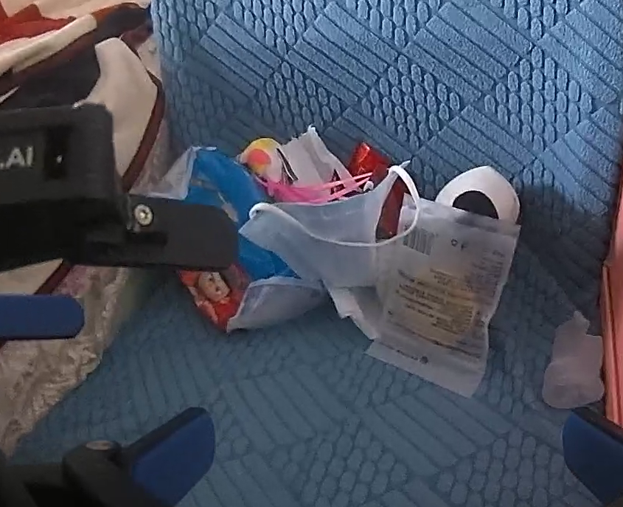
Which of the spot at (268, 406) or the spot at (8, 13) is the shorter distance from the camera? The spot at (268, 406).
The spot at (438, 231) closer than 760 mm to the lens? Yep.
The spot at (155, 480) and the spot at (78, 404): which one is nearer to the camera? The spot at (155, 480).
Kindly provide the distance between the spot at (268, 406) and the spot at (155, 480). Approximately 265 mm.
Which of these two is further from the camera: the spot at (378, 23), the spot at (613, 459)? The spot at (378, 23).
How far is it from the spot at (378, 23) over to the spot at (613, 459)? Approximately 328 mm.
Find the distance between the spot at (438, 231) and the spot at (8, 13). Approximately 572 mm.
